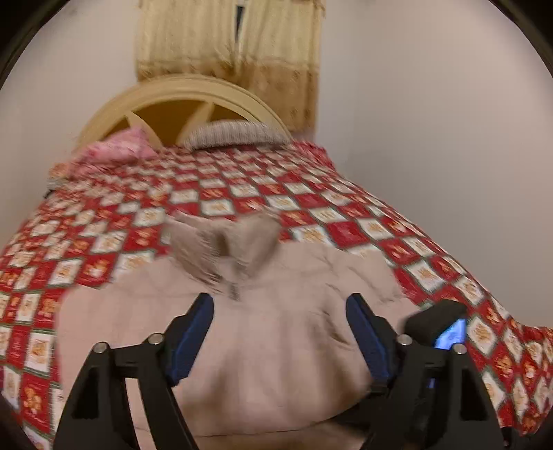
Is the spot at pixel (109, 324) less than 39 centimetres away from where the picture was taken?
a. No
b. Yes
b.
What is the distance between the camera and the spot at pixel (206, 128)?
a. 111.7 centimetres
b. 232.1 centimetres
a.
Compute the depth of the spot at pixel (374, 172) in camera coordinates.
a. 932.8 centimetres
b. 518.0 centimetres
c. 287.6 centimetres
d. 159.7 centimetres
d.
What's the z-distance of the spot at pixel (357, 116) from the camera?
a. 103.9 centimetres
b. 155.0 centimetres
b.
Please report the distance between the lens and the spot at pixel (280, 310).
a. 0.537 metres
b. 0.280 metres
b.
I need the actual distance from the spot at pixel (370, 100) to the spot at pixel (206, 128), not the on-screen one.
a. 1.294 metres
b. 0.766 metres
a.
